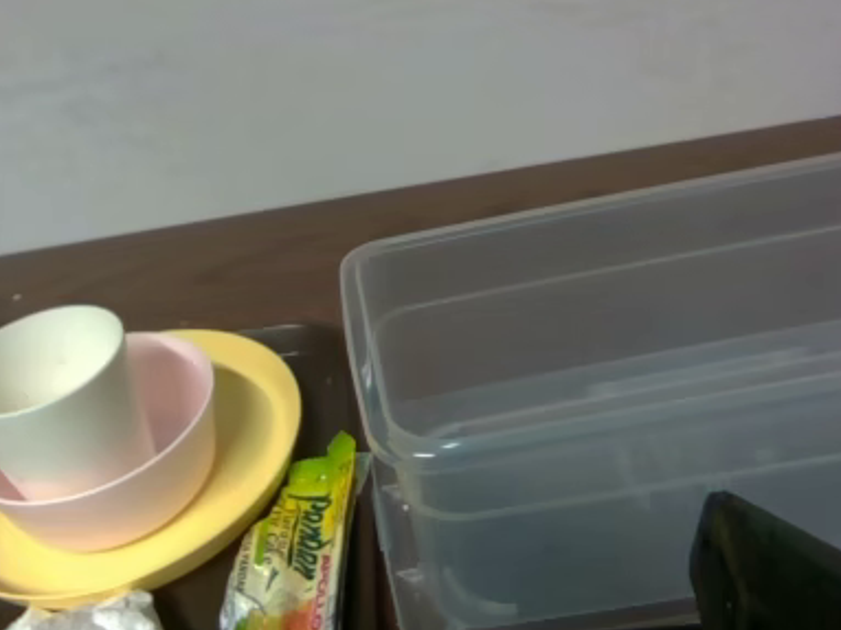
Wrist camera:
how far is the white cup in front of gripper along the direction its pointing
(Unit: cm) 16.3 centimeters
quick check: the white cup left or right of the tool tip left
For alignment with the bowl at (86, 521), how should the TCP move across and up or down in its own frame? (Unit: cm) 10.1 centimeters left and 13.5 centimeters down
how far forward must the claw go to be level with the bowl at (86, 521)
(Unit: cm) 15.8 centimeters
